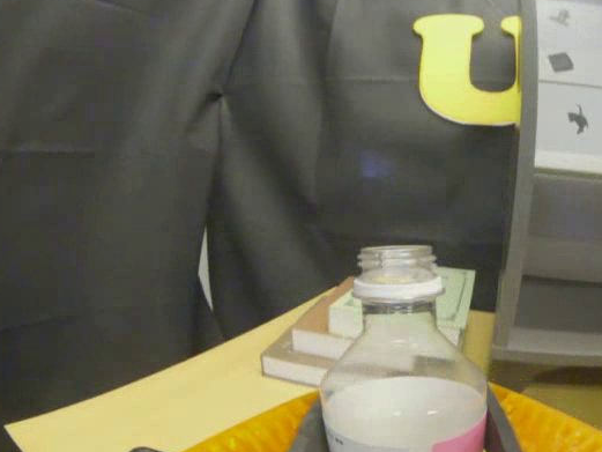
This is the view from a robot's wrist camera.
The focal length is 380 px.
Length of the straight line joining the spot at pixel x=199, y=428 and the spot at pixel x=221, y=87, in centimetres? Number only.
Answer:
93.5
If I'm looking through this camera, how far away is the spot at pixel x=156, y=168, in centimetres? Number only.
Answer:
86.4
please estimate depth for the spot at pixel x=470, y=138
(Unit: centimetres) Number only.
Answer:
69.2
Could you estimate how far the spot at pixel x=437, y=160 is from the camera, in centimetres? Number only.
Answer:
73.5
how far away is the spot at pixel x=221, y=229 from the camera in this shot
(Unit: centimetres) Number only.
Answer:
105.4
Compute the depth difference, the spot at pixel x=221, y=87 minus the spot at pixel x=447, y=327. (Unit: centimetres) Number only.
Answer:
57.5
